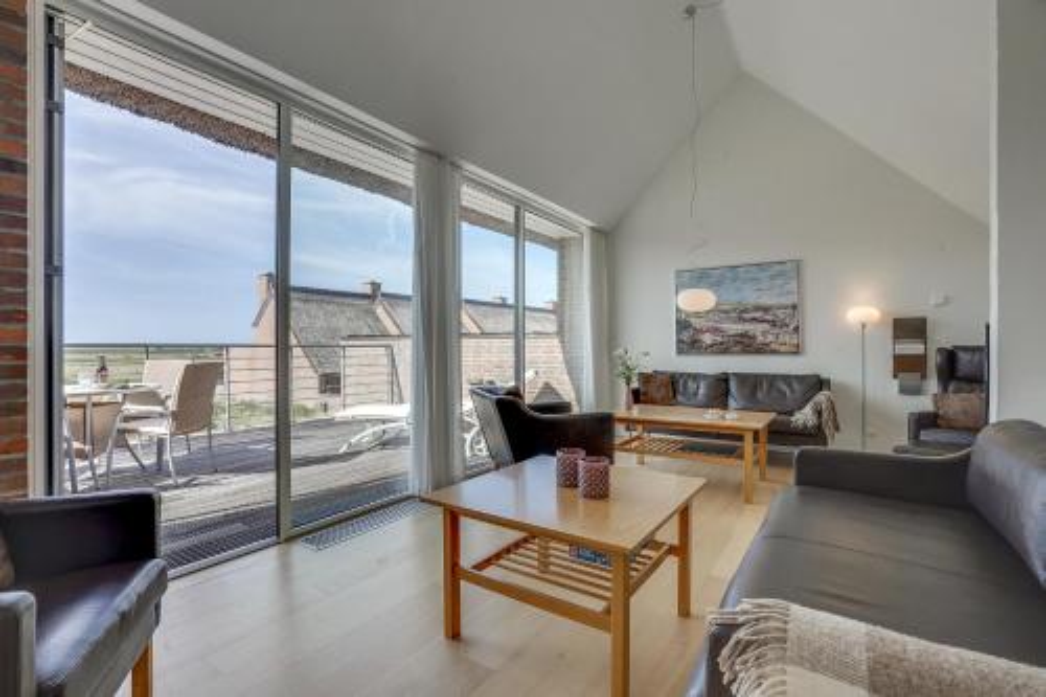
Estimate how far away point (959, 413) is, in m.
3.553
